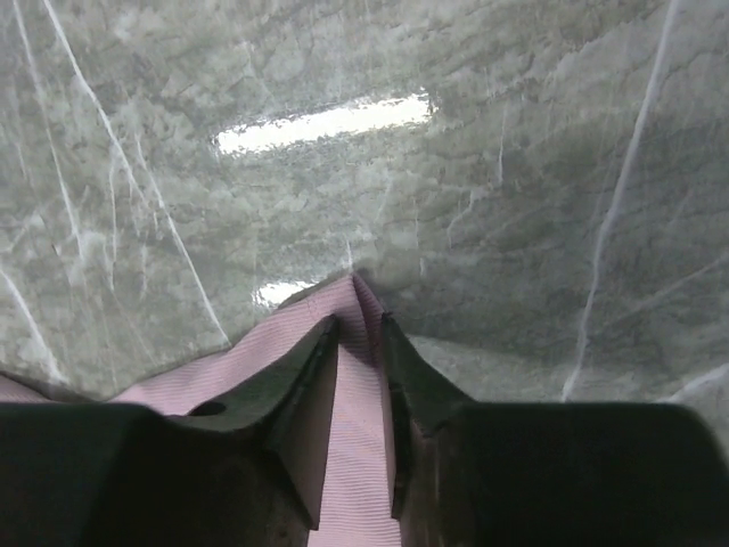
Less than 0.3 meters between the lens and pixel [278, 254]?
yes

Find the real distance, not the image one, between pixel [50, 304] and pixel [299, 64].
0.168 meters

what's the real distance pixel [459, 24] to pixel [202, 109]
0.085 meters

Compared to pixel [202, 109], how much farther from the lens is pixel [50, 304]?
0.061 meters

I need the actual distance from pixel [278, 254] to pixel [196, 214], not the on-screen one.
0.035 meters

Is pixel [196, 214] in front of pixel [439, 89], as seen from the camera?
no

At what distance from the camera does pixel [459, 24] appear?
0.115 meters

